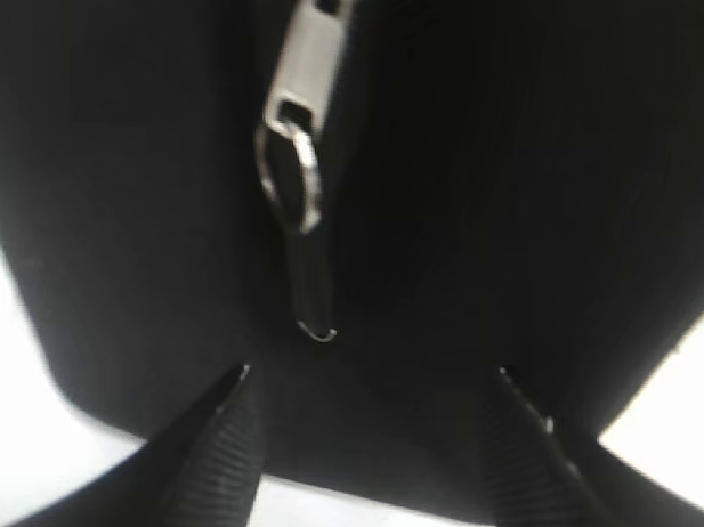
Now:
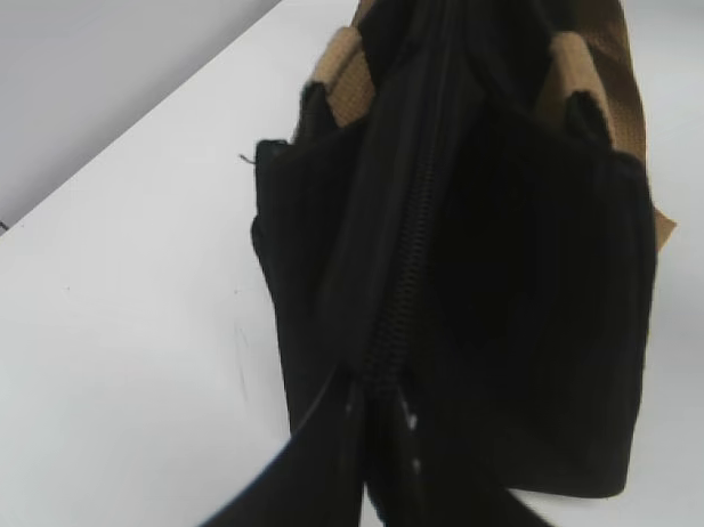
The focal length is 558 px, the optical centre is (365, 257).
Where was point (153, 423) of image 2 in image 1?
out of view
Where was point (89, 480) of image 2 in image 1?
out of view
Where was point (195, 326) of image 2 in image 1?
out of view
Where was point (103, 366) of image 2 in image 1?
out of view
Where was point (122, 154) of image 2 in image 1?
out of view
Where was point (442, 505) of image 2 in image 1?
on the gripper
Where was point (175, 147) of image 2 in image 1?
out of view
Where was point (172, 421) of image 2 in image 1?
out of view
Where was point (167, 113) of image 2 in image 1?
out of view
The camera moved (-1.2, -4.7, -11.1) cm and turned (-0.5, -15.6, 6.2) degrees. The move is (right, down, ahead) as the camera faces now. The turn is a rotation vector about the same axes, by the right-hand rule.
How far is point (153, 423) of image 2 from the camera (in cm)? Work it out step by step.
Match in image 1: out of view, so can't triangulate
Depth by eye ≈ 30.1 cm
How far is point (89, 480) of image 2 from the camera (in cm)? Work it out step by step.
Match in image 1: out of view, so can't triangulate
Depth by eye ≈ 29.1 cm
